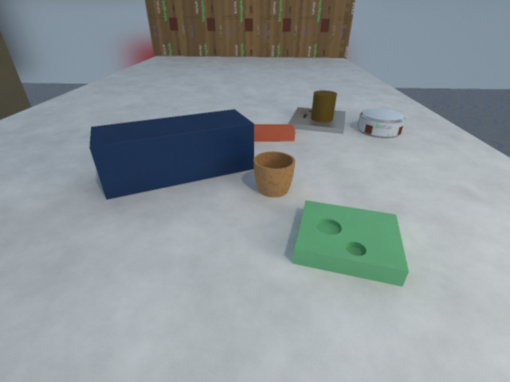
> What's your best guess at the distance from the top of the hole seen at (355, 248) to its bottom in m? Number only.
0.006
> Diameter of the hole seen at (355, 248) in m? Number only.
0.019
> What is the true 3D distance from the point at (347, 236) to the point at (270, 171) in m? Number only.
0.120
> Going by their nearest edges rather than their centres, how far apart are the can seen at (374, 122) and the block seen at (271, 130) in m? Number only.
0.138
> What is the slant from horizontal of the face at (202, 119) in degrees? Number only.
0
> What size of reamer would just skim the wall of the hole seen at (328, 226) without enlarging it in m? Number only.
0.026
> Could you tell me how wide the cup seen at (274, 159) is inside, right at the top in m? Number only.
0.048
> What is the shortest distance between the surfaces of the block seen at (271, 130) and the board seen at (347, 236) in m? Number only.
0.225
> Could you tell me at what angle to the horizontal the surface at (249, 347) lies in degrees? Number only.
0
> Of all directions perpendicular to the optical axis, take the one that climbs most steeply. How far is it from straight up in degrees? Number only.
32
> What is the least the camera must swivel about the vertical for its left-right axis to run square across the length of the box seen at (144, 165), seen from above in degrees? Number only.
65
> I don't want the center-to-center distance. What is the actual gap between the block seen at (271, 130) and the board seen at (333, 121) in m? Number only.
0.031
